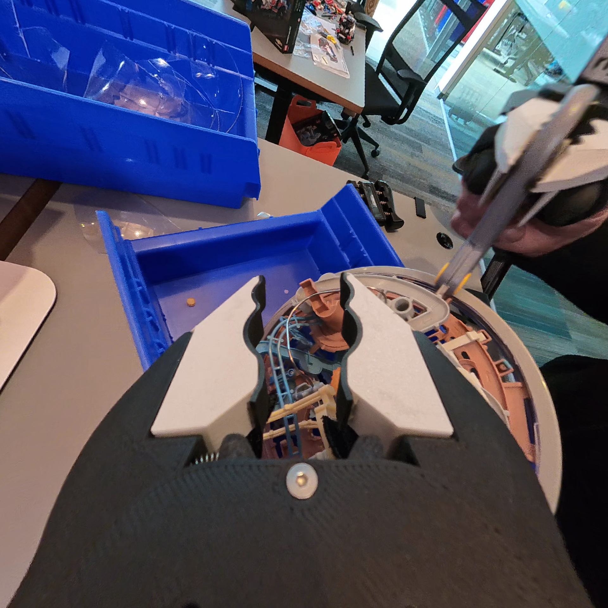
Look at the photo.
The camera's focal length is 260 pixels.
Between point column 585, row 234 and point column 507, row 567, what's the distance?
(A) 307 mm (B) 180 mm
(A)
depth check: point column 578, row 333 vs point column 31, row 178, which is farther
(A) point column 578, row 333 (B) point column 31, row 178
(A)
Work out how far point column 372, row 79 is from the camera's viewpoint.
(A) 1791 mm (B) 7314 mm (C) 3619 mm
(A)
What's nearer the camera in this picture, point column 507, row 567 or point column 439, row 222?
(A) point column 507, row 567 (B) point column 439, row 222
(A)
